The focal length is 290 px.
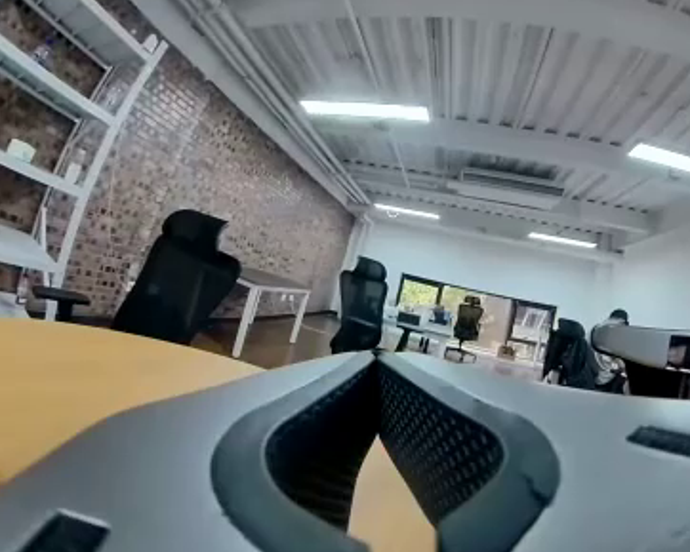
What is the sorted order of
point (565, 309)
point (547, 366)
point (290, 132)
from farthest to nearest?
point (565, 309), point (290, 132), point (547, 366)

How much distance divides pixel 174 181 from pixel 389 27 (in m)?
2.250

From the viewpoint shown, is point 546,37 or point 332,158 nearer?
point 546,37

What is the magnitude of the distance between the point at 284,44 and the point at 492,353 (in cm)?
627.8

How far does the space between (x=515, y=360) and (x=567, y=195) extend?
3540 millimetres

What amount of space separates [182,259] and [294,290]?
7.498 ft

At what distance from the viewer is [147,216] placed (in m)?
2.202

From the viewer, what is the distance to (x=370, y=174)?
4.614 m

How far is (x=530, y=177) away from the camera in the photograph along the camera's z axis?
311.0 cm

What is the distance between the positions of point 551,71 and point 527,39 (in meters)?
0.393

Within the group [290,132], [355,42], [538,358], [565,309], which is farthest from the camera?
[538,358]

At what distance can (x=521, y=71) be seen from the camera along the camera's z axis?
1.644 meters

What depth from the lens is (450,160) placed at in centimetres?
363.0

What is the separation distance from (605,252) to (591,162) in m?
2.746

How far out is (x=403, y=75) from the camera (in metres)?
2.182

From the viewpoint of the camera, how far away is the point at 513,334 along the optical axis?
5.531 meters

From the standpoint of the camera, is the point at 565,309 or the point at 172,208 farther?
the point at 565,309

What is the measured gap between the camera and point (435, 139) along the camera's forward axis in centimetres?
271.3

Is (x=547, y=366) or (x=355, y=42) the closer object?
(x=355, y=42)

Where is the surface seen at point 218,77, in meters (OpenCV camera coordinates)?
(-1.260, -1.791, 2.217)

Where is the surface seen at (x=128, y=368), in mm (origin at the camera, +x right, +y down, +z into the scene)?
(-449, 212, 554)

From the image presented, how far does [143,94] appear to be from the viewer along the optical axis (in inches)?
68.62

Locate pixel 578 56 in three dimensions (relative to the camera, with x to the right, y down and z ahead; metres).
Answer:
(1.660, -1.483, 1.259)
